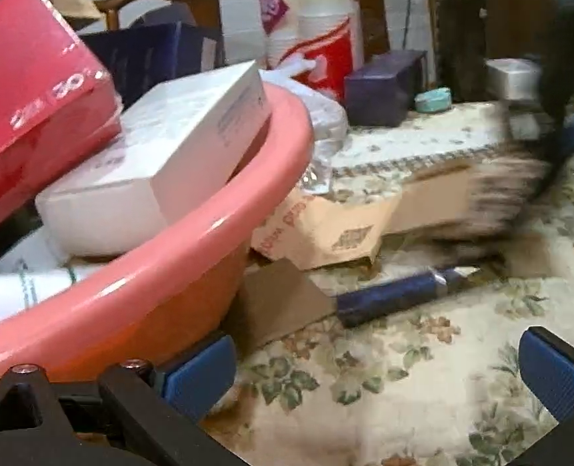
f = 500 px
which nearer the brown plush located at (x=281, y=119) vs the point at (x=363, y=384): not visible
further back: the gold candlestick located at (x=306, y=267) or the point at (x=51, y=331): can't see any gold candlestick
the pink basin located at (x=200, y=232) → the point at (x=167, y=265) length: 1.5 cm
